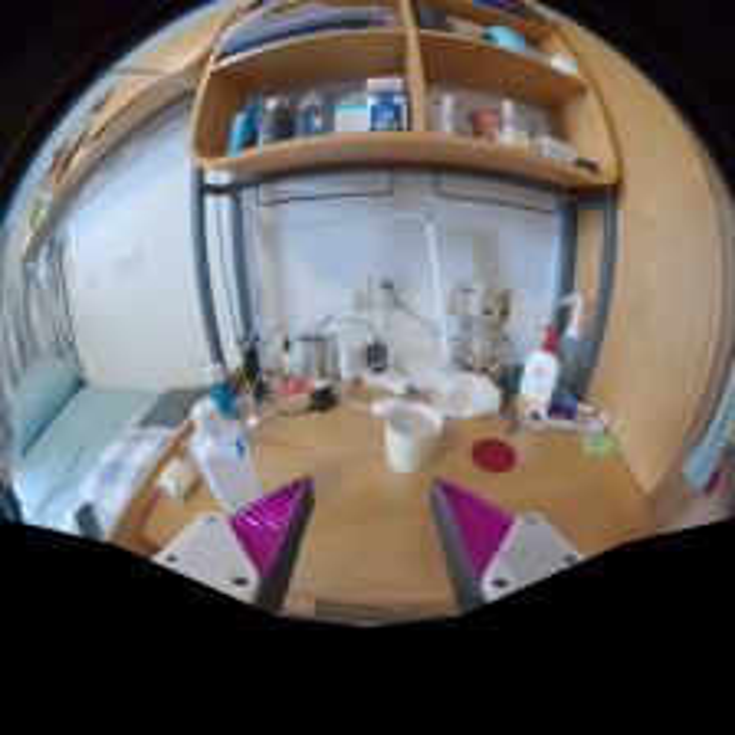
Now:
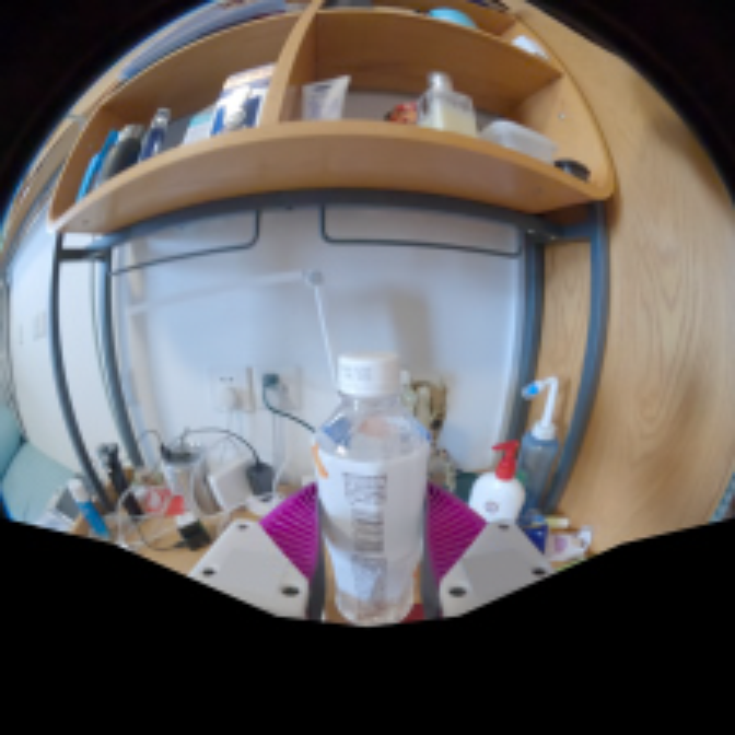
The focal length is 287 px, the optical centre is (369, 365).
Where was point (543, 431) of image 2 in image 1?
[572, 333]
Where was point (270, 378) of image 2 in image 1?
[386, 285]
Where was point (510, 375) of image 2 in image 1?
[552, 292]
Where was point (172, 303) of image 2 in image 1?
[305, 229]
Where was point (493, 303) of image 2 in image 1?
[541, 244]
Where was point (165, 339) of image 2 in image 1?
[298, 256]
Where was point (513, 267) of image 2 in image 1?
[554, 221]
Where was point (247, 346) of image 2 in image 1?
[370, 261]
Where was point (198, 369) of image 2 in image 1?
[327, 278]
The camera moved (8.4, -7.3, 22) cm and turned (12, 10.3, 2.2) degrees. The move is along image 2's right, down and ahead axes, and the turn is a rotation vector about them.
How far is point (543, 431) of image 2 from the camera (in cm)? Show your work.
In image 1: (572, 333)
Lens distortion: too large to triangulate
Depth by eye ≈ 37.6 cm
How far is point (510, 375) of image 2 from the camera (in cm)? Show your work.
In image 1: (552, 292)
Lens distortion: too large to triangulate
Depth by eye ≈ 53.0 cm
